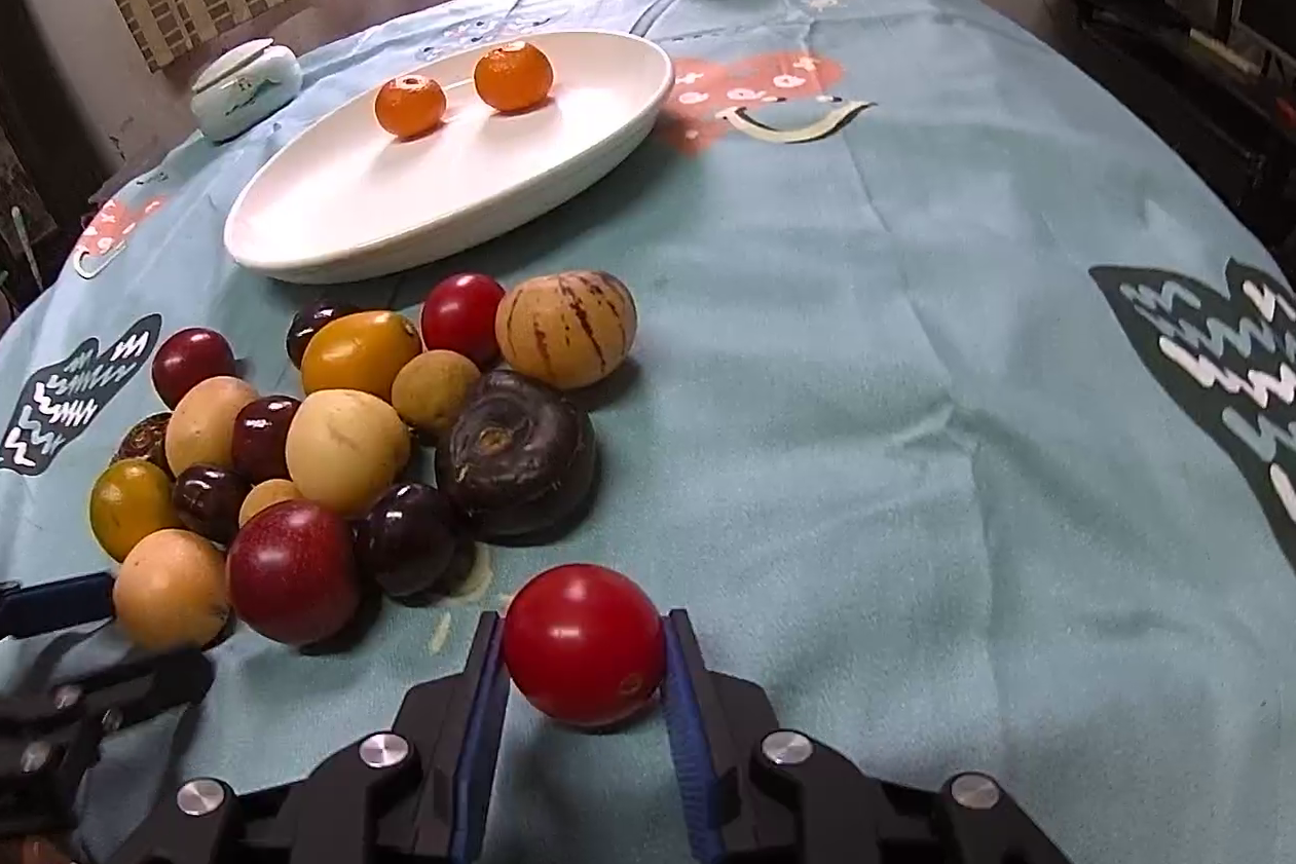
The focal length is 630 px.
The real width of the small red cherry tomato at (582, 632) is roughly 3 centimetres.
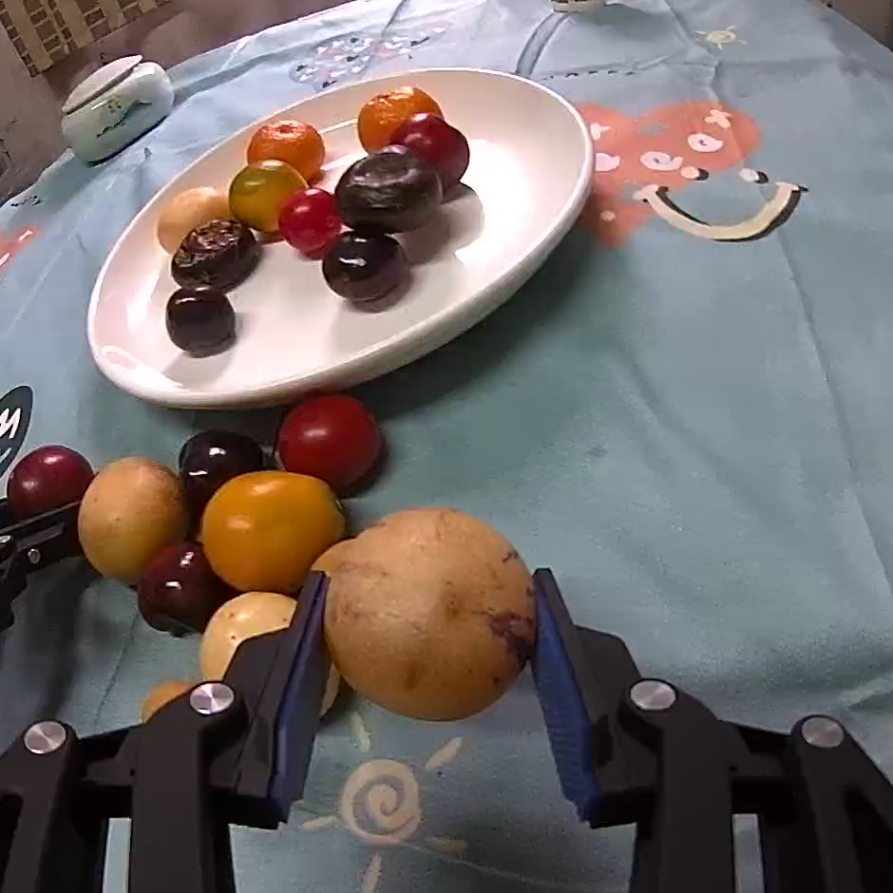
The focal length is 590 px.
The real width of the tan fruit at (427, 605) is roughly 4 centimetres.
